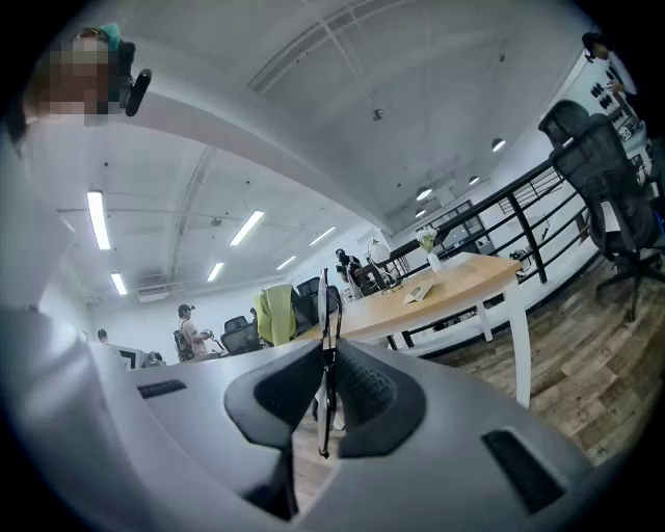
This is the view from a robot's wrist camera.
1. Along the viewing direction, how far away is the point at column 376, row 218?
434.2 centimetres
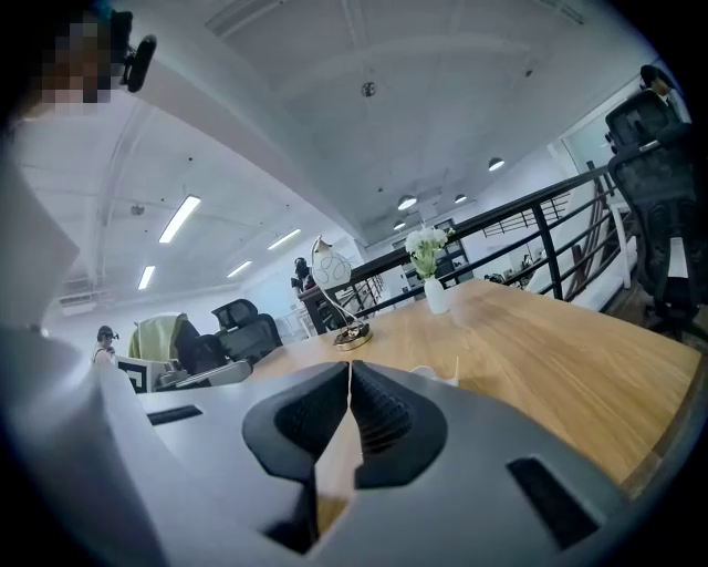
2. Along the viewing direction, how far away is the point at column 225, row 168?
225.7 centimetres
